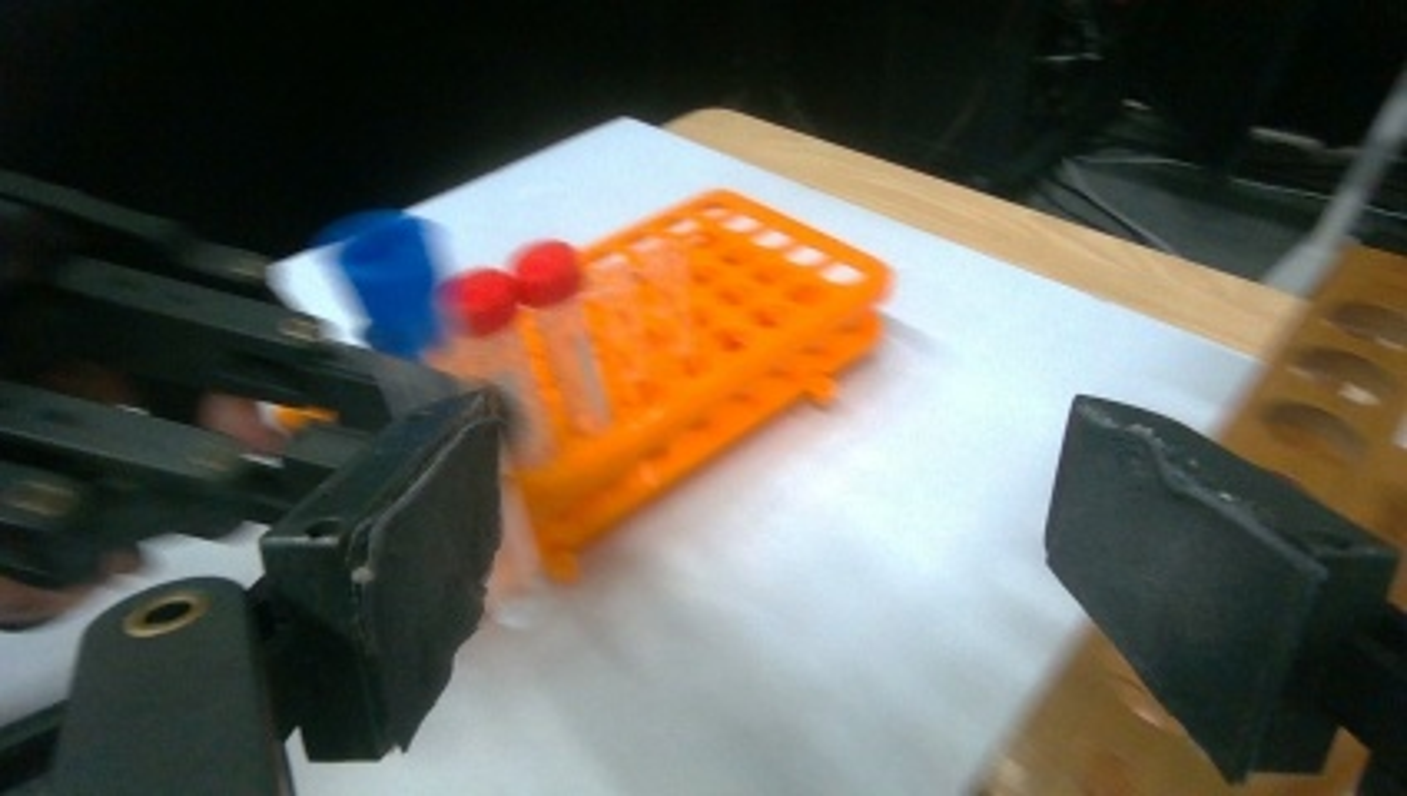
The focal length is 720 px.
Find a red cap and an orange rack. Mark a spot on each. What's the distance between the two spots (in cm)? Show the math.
Red cap: at (545, 263), depth ≈ 21.0 cm
Orange rack: at (715, 353), depth ≈ 28.9 cm
Offset in the image plane ≈ 5.5 cm
Depth offset = 28.9 - 21.0 = 7.9 cm
Total distance = √(offset in the image plane² + depth offset²) = √(5.5² + 7.9²) = 9.6 cm
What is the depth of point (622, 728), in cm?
23.0
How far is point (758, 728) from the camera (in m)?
0.226
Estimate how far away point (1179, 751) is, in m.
0.133
